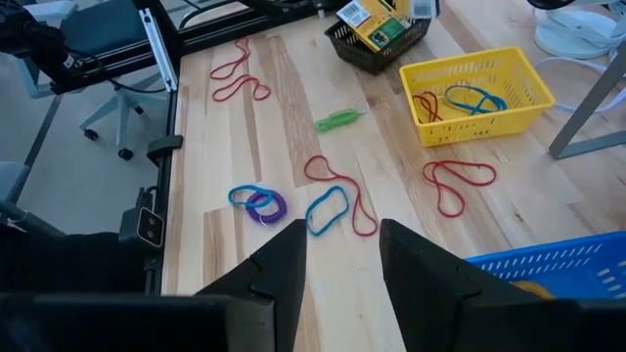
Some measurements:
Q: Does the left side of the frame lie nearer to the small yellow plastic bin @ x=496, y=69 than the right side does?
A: No.
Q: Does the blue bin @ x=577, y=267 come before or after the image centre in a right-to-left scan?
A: Before.
